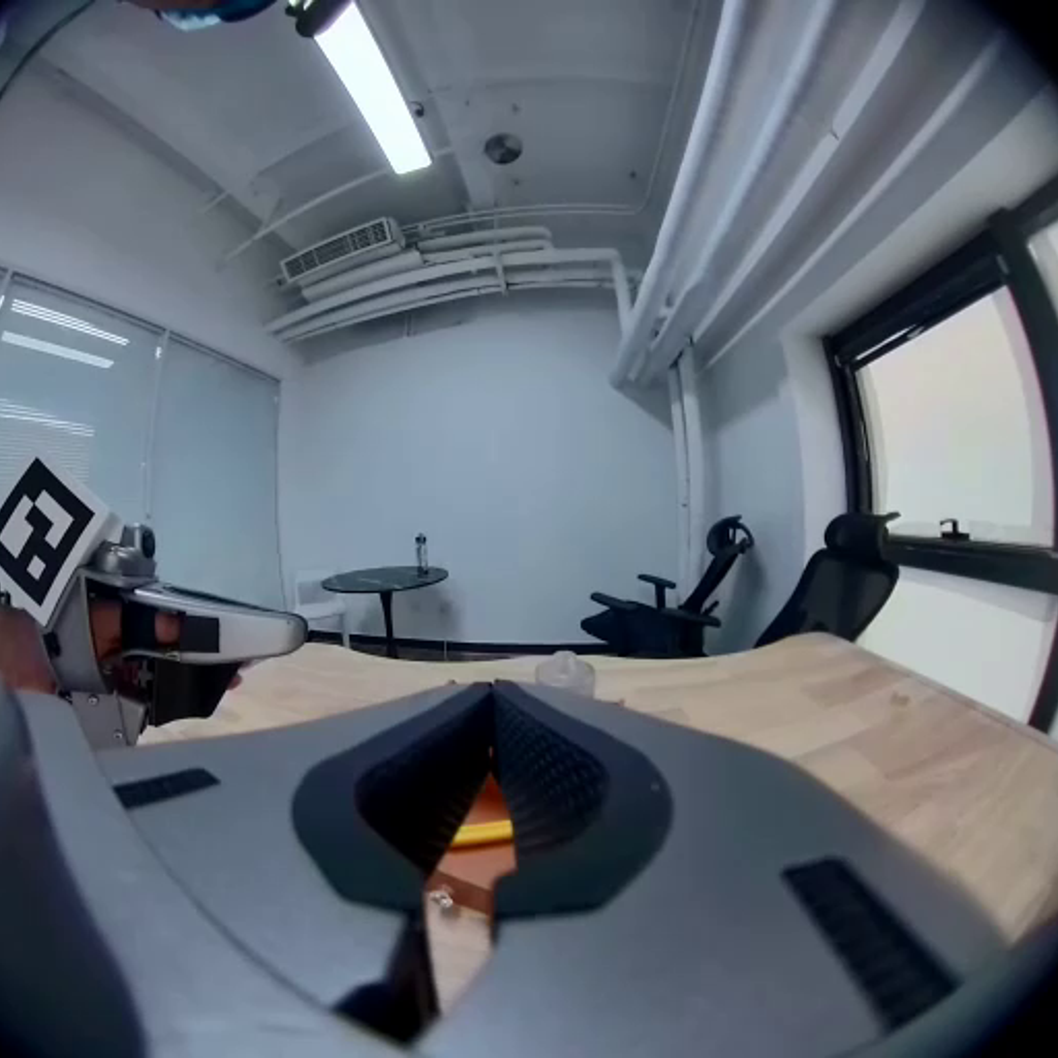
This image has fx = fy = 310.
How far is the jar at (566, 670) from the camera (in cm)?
33.5
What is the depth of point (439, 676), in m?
0.594
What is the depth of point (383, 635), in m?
2.411
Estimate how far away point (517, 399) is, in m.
2.111
